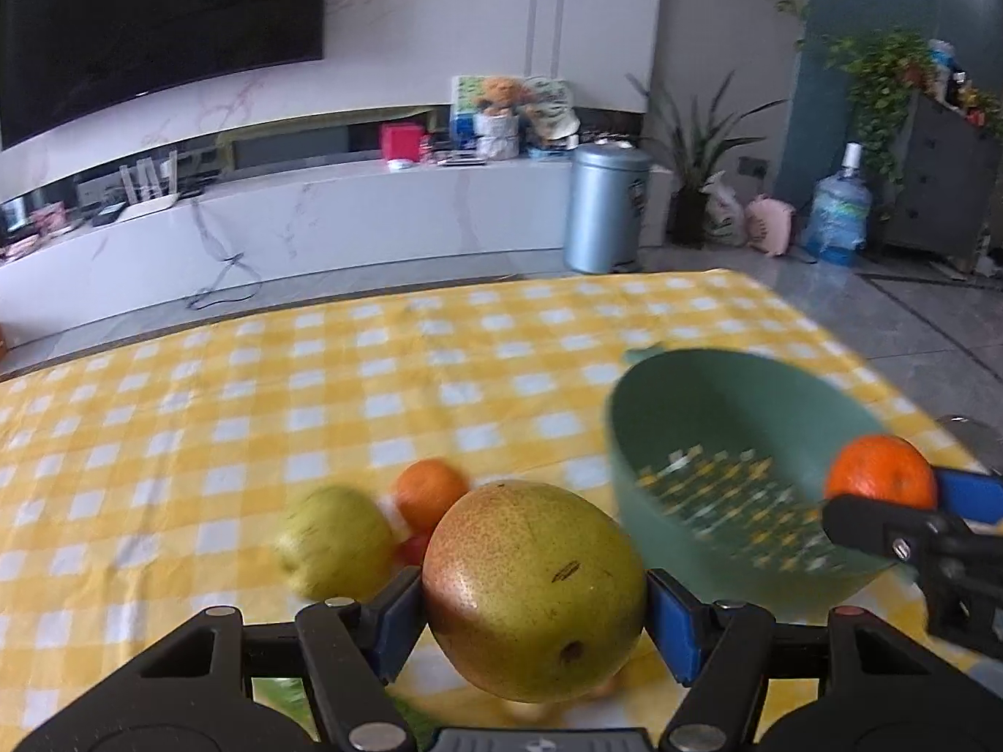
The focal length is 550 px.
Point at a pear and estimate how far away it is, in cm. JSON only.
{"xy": [535, 582], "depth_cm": 11.9}
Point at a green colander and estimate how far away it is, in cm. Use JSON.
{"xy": [762, 431], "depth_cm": 38.0}
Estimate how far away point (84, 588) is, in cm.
25.4
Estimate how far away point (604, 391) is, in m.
0.455
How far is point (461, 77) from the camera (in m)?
1.545
